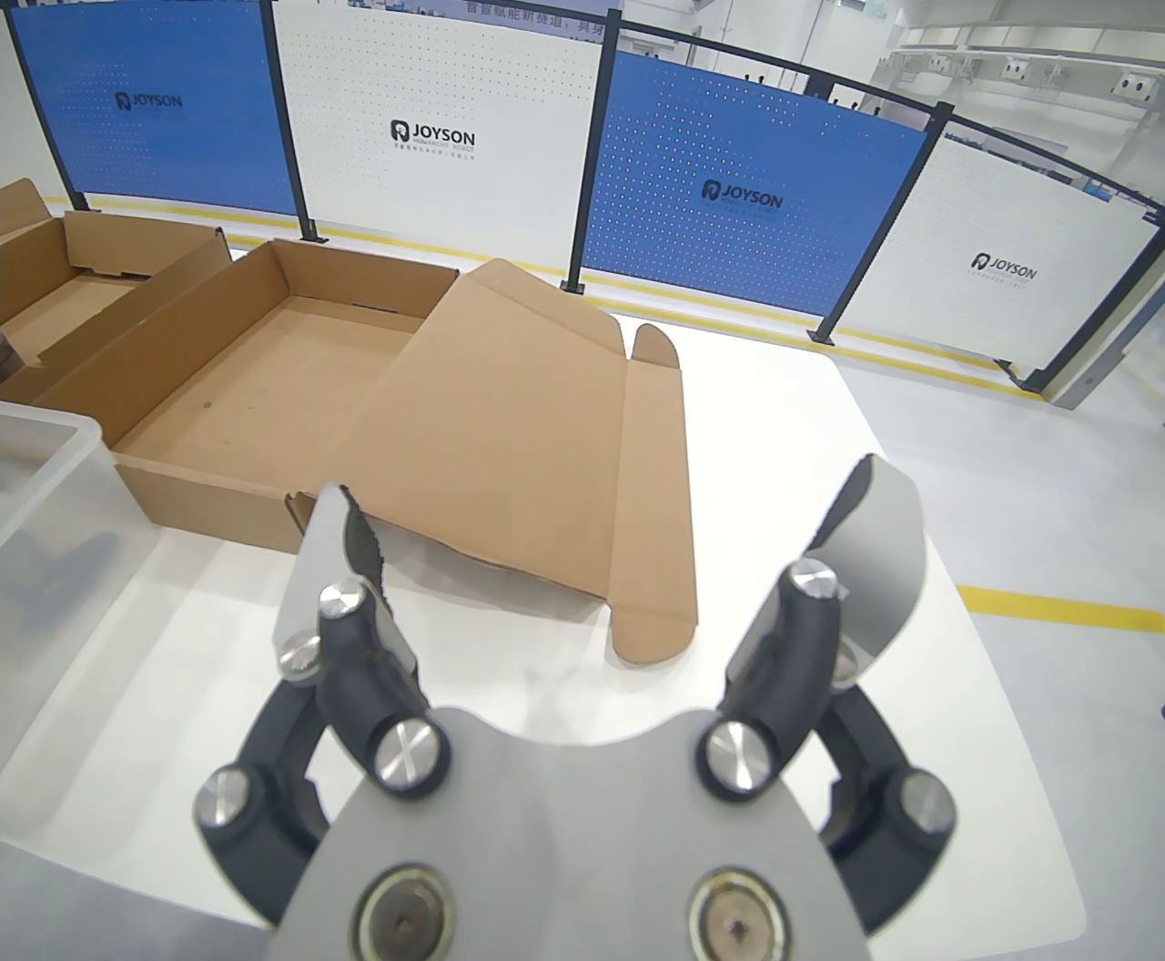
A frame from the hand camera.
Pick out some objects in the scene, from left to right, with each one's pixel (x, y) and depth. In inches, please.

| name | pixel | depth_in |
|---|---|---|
| white partition panel | [459, 136] | 78.9 |
| open brown cardboard box | [494, 414] | 13.9 |
| blue partition panel | [706, 181] | 80.8 |
| white partition panel | [988, 255] | 83.4 |

